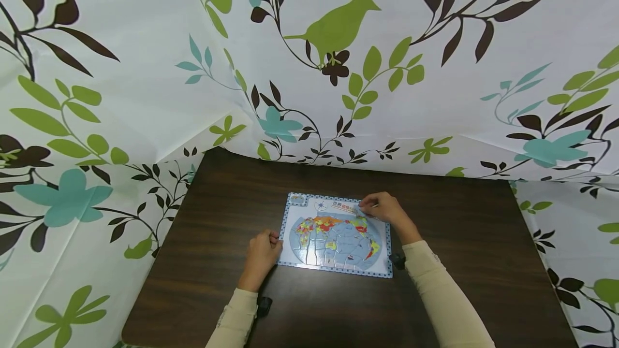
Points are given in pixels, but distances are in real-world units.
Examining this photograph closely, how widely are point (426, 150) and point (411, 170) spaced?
116mm

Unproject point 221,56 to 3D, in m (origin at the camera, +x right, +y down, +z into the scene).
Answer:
(-0.165, -0.236, 0.400)

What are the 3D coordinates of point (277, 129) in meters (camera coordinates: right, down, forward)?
(-0.077, -0.108, 0.483)

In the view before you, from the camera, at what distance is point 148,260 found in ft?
1.775

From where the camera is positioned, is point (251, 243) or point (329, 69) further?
point (251, 243)

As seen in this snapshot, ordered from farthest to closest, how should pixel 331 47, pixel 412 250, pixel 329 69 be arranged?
pixel 412 250
pixel 329 69
pixel 331 47

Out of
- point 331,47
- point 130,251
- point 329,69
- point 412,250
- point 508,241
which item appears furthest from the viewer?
point 508,241

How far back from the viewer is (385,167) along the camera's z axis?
0.656m

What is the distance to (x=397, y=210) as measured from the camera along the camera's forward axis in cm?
50.8

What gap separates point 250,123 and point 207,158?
0.240 m

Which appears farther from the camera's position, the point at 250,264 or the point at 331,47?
the point at 250,264

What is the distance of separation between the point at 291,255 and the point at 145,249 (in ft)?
1.139

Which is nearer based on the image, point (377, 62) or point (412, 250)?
point (377, 62)

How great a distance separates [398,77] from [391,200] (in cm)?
31.0

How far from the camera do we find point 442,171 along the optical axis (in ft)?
2.120

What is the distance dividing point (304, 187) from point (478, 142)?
0.463 m

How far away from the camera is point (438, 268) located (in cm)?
40.3

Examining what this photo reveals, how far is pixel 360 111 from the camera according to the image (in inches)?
16.63

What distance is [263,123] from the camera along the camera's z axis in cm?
47.4

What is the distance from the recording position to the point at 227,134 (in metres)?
0.576

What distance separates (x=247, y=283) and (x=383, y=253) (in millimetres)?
345

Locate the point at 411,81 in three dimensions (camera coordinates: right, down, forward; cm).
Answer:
(15.7, -16.3, 35.0)

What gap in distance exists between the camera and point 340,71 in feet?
1.109
